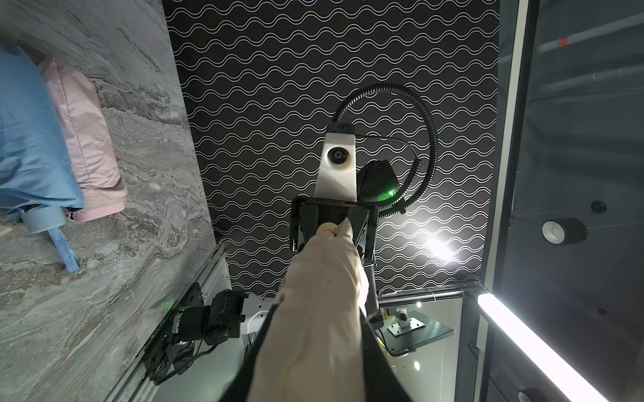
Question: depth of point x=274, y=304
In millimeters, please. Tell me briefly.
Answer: From the lens, point x=274, y=304 is about 89 mm away.

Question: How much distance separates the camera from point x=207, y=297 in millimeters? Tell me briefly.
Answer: In this image, the depth of point x=207, y=297 is roughly 650 mm.

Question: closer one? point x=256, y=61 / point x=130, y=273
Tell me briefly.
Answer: Between point x=256, y=61 and point x=130, y=273, the one closer to the camera is point x=130, y=273.

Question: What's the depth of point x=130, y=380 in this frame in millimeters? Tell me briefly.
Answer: In camera coordinates, point x=130, y=380 has a depth of 375 mm.

